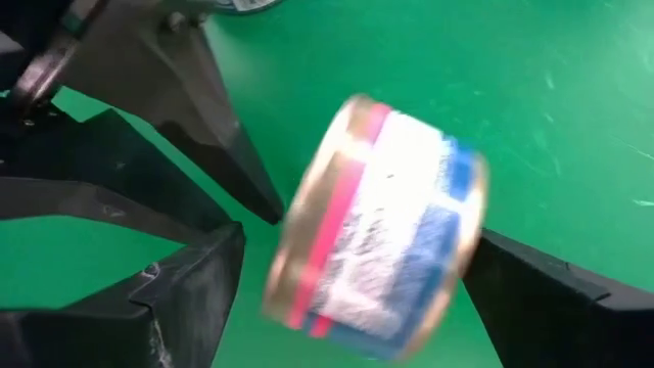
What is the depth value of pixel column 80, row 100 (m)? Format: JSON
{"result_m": 0.197}
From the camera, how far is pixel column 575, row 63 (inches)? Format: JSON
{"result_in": 6.3}
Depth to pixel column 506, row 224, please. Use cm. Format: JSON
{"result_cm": 15.2}
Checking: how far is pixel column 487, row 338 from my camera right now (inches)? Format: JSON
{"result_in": 5.7}
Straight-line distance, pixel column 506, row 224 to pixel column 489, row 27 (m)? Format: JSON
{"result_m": 0.100}
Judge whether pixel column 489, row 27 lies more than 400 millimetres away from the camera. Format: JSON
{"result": false}
